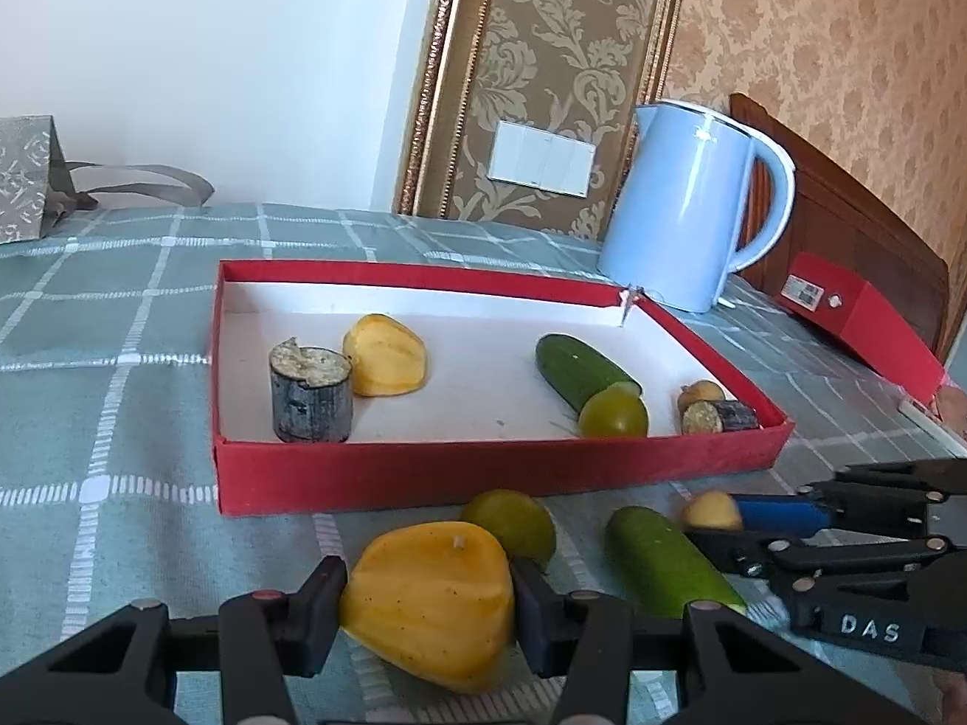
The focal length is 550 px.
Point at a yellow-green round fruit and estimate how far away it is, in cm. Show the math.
Location: (515, 519)
Endpoints: (479, 495), (554, 553)
Apparent span = sqrt((554 - 479)**2 + (553 - 495)**2) = 95 px
Real span ~ 3.3 cm
Distance from the camera = focal length * real span / apparent span = 550 * 3.3 / 95 = 19.1 cm
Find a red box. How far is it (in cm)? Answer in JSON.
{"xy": [266, 476], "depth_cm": 18.1}
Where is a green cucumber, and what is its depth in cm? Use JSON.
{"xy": [573, 366], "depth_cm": 29.6}
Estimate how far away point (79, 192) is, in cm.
50.9
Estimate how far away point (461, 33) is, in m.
0.581
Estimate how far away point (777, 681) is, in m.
0.061
